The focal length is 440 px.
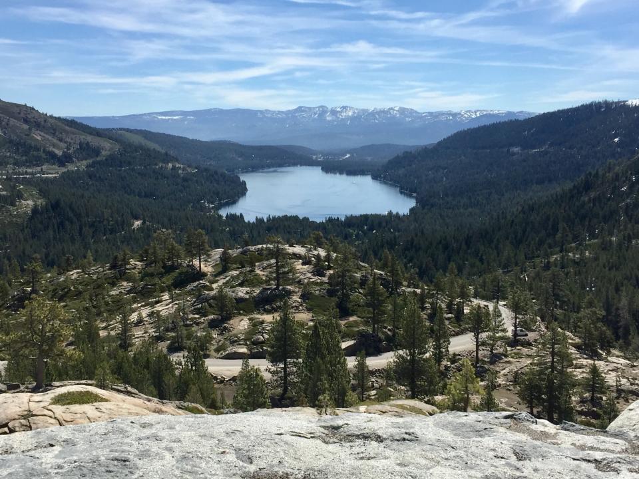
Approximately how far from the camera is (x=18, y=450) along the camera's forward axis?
20.6 meters

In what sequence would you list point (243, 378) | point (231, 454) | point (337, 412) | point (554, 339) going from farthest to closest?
1. point (554, 339)
2. point (243, 378)
3. point (337, 412)
4. point (231, 454)

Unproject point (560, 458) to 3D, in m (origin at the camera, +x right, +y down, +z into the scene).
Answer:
(11.05, 10.01, 20.14)

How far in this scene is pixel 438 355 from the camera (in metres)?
76.8

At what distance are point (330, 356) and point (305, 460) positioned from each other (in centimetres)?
3950

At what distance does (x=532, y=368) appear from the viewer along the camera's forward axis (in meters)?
64.6

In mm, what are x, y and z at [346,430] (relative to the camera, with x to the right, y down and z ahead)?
(1429, 10109, 23312)

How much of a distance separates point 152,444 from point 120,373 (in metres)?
47.6

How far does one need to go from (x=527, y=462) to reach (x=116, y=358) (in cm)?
6476

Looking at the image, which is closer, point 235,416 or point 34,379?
point 235,416

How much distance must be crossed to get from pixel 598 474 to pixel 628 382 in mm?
74128

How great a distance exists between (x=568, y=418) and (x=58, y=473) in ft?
207

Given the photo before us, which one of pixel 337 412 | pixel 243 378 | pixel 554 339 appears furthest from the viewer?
pixel 554 339

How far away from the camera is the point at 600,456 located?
20219 millimetres

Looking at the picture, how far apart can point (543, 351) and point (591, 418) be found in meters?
14.5

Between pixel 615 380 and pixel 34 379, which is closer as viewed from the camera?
pixel 34 379

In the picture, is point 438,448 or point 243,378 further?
point 243,378

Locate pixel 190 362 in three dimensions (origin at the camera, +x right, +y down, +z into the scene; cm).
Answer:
(-1924, 1834, 6569)

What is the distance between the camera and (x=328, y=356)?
58.9 metres

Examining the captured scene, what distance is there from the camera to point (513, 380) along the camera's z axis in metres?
79.9

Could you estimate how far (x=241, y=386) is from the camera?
177ft

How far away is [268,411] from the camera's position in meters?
30.4

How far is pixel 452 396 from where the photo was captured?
48406mm
